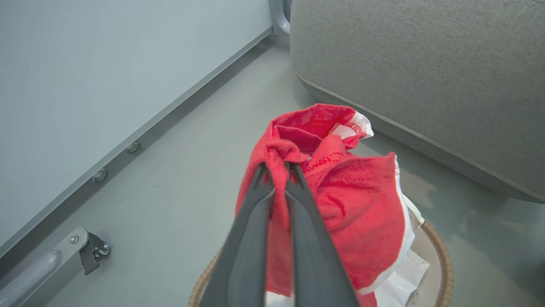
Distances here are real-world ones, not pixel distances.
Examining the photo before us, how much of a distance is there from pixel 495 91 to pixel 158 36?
0.570m

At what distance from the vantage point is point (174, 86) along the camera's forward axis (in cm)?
51.4

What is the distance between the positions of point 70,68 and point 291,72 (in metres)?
0.521

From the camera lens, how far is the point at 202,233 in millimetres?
428

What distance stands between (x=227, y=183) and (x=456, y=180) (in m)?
0.487

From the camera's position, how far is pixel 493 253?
340mm

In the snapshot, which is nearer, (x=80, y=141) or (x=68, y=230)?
(x=80, y=141)

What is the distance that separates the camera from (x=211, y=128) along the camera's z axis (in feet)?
1.871

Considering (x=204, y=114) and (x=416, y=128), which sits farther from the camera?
(x=204, y=114)

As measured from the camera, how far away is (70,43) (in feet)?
1.063

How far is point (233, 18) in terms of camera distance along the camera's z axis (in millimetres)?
544

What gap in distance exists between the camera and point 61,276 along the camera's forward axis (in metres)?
0.409

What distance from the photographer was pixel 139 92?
457mm

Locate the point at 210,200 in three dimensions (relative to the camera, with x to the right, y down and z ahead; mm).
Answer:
(-140, 122, 462)

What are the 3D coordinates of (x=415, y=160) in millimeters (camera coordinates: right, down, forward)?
(309, 31, 442)

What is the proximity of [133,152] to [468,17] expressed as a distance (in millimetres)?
714

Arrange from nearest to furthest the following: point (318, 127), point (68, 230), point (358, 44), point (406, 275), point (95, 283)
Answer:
point (318, 127) < point (406, 275) < point (358, 44) < point (95, 283) < point (68, 230)

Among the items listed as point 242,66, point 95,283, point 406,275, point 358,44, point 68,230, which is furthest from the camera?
point 242,66

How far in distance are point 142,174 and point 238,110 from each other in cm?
30.2

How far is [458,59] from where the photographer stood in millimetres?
242

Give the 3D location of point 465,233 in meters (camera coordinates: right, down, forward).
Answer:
(0.353, 0.161, 0.363)

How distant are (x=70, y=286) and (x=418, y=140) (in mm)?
755

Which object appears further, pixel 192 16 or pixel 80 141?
pixel 192 16
